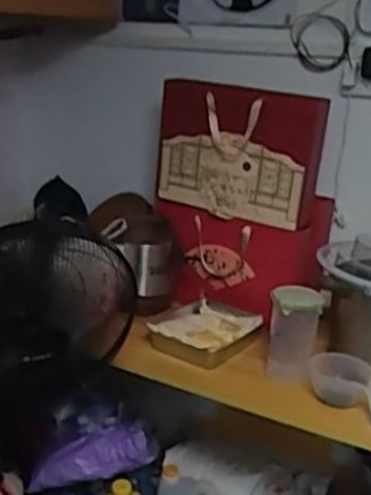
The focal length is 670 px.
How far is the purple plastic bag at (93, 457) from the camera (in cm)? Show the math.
Edge pixels: (27, 488), (157, 441)
Physical span ≈ 36.6 cm
Apparent span = sqrt((157 - 27)^2 + (488 - 441)^2) = 138 px
Distance = focal length * physical span / apparent span = 670 * 36.6 / 138 = 177.7 cm
